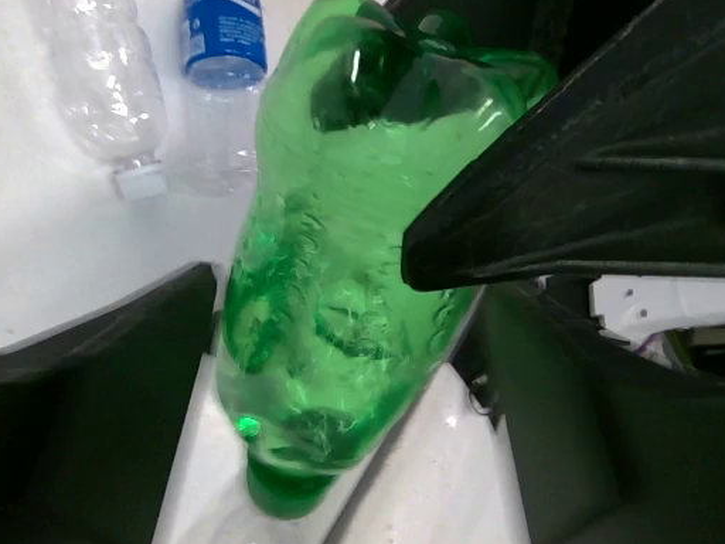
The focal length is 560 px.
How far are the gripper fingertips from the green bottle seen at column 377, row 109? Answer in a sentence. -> The gap from the gripper tips to the green bottle seen at column 377, row 109 is around 6.1 centimeters.
